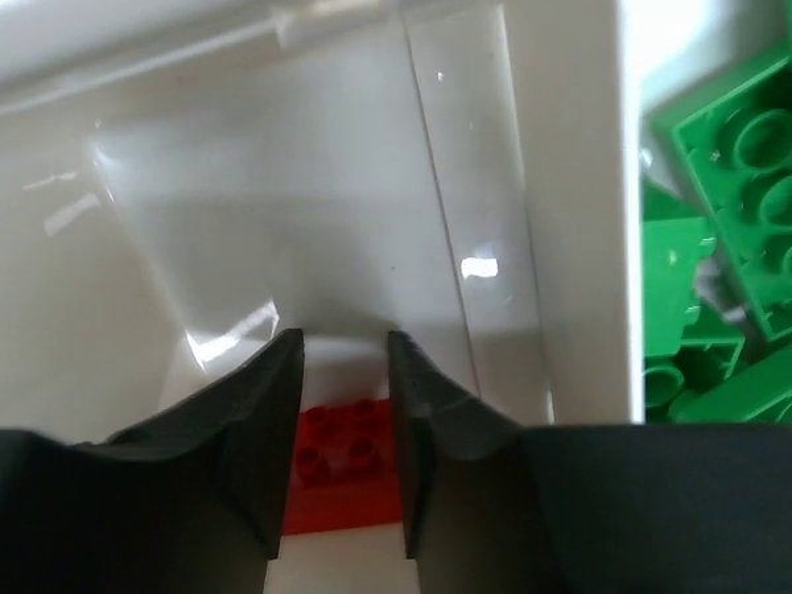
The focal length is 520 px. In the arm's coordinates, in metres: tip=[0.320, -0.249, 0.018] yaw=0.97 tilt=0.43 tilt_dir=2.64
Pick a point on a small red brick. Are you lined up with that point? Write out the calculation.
Small red brick: pixel (339, 469)
Where the gripper would land: (353, 333)
Gap right in the image: about -0.002 m
Gap up in the image: about -0.028 m
Image right, in the arm's axes = (cos(yaw), sin(yaw)) = (cos(0.97), sin(0.97)) = (0.565, 0.825)
Image up, in the arm's axes = (-sin(yaw), cos(yaw)) = (-0.825, 0.565)
Move = gap right * image right + gap up * image up = -0.002 * (0.565, 0.825) + (-0.028) * (-0.825, 0.565) = (0.022, -0.017) m
New position = tip + move = (0.320, -0.249) + (0.022, -0.017) = (0.342, -0.266) m
Length of the move = sqrt(0.022^2 + (-0.017)^2) = 0.028 m
Lined up (within 0.02 m)? 0.028 >= 0.02, so no
